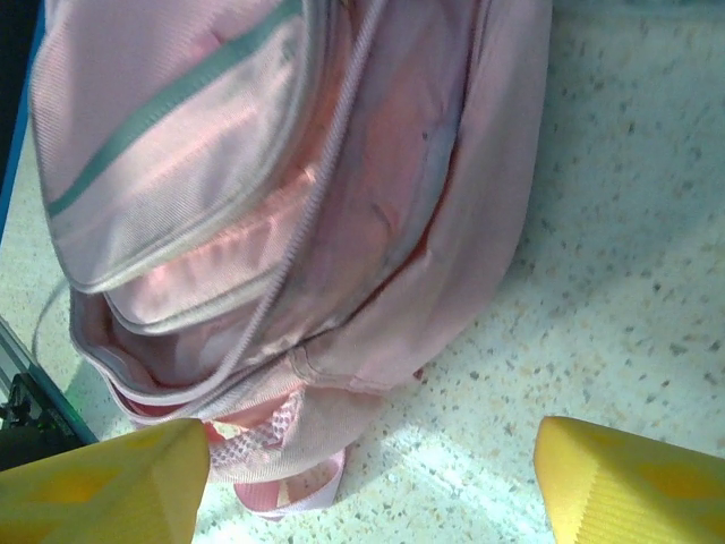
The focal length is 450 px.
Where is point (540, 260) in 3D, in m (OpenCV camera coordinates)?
(0.068, -0.006, 0.171)

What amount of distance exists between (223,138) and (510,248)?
109 mm

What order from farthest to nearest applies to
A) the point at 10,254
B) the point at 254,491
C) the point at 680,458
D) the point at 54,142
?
the point at 10,254 > the point at 54,142 > the point at 254,491 > the point at 680,458

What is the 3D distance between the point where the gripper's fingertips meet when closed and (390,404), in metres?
0.113

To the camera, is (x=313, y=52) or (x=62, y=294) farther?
(x=62, y=294)

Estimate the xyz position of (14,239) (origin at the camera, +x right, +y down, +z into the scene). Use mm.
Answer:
(-387, -41, 484)

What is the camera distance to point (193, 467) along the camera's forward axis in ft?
0.285

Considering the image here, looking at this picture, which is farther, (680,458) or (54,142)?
(54,142)

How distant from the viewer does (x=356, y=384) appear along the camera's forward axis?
0.165 meters

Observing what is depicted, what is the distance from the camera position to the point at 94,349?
0.786ft

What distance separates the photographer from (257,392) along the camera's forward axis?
0.161 meters

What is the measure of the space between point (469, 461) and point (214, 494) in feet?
0.551

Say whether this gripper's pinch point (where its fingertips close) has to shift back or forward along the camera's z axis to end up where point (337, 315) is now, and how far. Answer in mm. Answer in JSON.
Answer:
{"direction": "forward", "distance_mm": 54}

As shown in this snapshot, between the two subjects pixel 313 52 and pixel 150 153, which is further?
pixel 150 153

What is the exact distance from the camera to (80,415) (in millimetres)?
368

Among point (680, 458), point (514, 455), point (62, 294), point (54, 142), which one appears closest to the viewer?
point (680, 458)

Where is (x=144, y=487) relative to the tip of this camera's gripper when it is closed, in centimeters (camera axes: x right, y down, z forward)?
(-3.6, -0.1, -2.4)

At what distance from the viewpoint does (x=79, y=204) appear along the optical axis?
0.231m

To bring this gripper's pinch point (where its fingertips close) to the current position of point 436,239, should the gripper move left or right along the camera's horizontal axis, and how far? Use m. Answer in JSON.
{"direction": "right", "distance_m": 0.021}

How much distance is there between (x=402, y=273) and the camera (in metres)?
0.143

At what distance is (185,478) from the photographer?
84 mm

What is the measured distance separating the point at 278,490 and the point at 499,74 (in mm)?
192

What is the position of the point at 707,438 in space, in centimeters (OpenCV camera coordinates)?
(10.8, 5.1, 13.8)

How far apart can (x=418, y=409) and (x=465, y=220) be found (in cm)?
9.4

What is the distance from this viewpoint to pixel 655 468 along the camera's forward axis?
2.75 inches

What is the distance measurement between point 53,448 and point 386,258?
371 millimetres

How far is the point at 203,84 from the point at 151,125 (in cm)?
3.5
